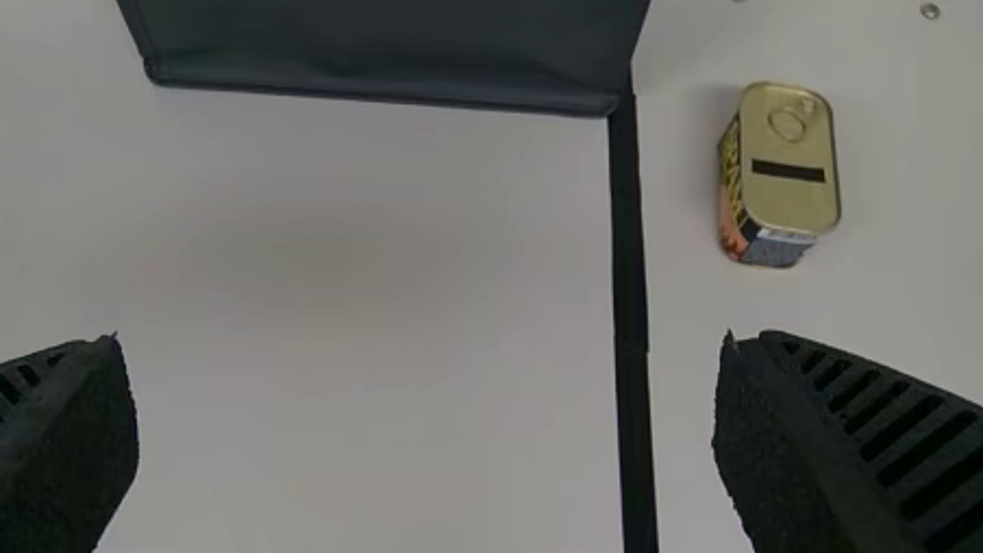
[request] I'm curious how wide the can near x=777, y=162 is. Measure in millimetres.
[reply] 65 mm.
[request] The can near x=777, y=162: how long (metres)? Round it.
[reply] 0.11 m.
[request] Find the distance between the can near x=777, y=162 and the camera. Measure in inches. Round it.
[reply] 19 in.
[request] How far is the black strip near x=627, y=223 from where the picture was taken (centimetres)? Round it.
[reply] 51 cm.
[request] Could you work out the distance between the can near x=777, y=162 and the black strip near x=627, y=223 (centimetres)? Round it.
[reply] 9 cm.
